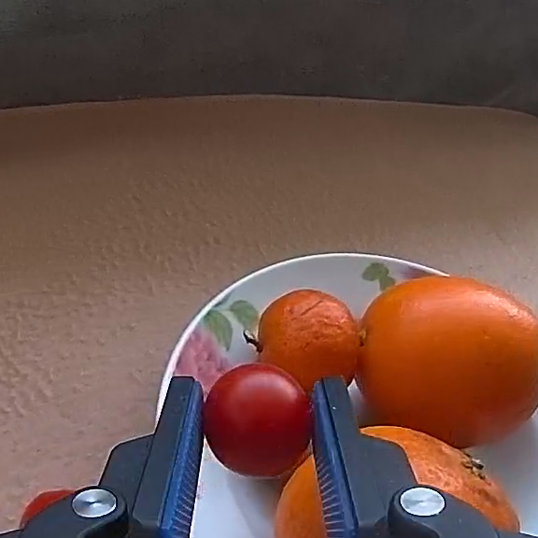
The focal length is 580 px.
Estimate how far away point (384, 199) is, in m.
0.330
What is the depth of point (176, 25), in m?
0.279
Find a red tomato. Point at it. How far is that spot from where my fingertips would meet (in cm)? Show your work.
Where the fingertips would meet: at (258, 396), depth ≈ 13.1 cm
Red tomato: at (258, 417), depth ≈ 11.1 cm
Forward = object depth - fingertip depth = 11.1 - 13.1 = -2.0 cm
Right of the fingertips ≈ 0.0 cm
Down from the fingertips ≈ -0.1 cm
Straight-line distance = √(forward² + right² + down²) = √((-2.0)² + 0.0² + (-0.1)²) = 2.0 cm
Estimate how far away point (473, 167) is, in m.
0.382
